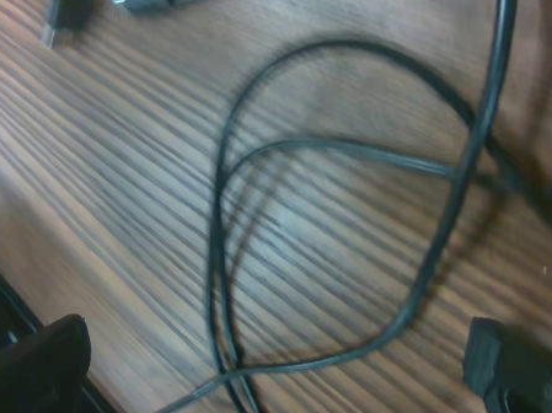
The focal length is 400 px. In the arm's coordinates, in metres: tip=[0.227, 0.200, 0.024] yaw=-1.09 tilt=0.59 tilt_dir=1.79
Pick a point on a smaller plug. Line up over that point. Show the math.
Smaller plug: pixel (70, 9)
Where the gripper would land: (350, 273)
Error right in the image ~ -0.130 m
Error up in the image ~ 0.087 m
Image right, in the arm's axes = (cos(yaw), sin(yaw)) = (cos(-1.09), sin(-1.09)) = (0.462, -0.887)
Image up, in the arm's axes = (-sin(yaw), cos(yaw)) = (0.887, 0.462)
Move = error right * image right + error up * image up = -0.130 * (0.462, -0.887) + 0.087 * (0.887, 0.462) = (0.017, 0.156) m
Goal = tip + move = (0.227, 0.200) + (0.017, 0.156) = (0.244, 0.356) m
Length of the move = sqrt(0.017**2 + 0.156**2) = 0.157 m
Lined up already (within 0.02 m)? 0.157 >= 0.02, so no
